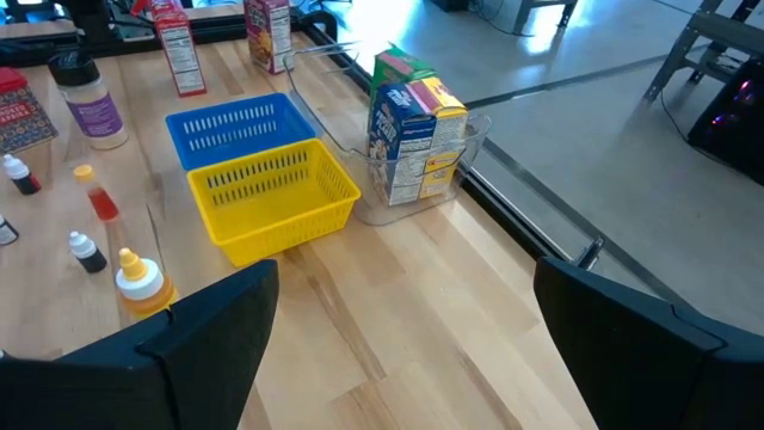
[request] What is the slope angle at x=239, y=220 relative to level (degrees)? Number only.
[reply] 3
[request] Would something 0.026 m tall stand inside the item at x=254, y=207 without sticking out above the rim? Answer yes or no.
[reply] yes
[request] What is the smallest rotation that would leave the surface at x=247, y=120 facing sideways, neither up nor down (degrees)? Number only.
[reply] 10
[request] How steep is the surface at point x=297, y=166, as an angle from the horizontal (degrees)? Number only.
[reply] 83
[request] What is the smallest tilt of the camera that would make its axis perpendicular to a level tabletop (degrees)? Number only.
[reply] 44
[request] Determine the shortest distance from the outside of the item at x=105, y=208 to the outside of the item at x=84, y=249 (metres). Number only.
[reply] 0.058
